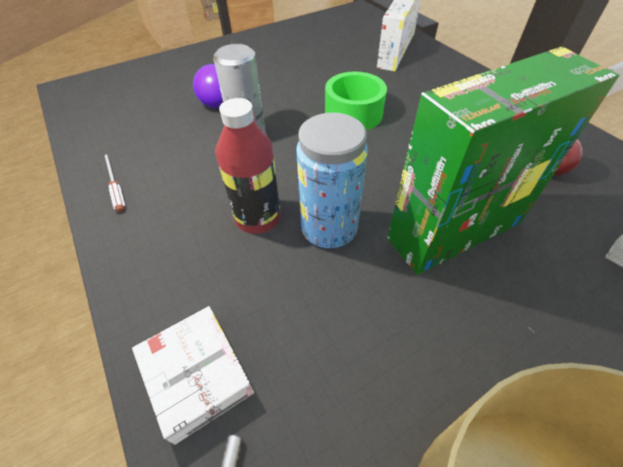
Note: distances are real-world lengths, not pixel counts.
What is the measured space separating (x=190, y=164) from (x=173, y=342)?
11.32 inches

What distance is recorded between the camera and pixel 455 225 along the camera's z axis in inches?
14.28

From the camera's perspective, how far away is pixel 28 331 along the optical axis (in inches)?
50.26

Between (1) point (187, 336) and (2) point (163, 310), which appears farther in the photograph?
(2) point (163, 310)

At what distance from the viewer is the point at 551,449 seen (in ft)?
0.99

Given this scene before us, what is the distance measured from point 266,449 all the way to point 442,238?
255 millimetres

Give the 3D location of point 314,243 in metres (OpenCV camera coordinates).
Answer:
(0.004, 0.012, 0.432)

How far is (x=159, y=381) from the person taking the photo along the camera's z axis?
31.6 centimetres

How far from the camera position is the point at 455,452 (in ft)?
0.67

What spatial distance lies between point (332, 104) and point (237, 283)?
1.047ft

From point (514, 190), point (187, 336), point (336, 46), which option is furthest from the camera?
point (336, 46)

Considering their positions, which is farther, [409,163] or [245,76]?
[245,76]

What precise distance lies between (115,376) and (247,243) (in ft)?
0.63

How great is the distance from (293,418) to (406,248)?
210mm

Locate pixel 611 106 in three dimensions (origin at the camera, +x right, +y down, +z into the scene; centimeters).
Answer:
(169.4, -71.7, 206.0)

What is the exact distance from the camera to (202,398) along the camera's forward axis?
0.31 m

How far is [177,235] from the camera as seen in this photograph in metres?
0.45

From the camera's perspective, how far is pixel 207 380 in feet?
1.04

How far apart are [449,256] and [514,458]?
198mm

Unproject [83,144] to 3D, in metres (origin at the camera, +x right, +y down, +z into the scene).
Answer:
(-0.357, -0.139, 0.570)

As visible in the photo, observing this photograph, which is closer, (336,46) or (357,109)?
(357,109)

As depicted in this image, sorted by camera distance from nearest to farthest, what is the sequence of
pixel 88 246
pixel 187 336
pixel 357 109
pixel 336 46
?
pixel 187 336 < pixel 88 246 < pixel 357 109 < pixel 336 46

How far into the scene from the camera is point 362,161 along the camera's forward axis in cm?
34.6
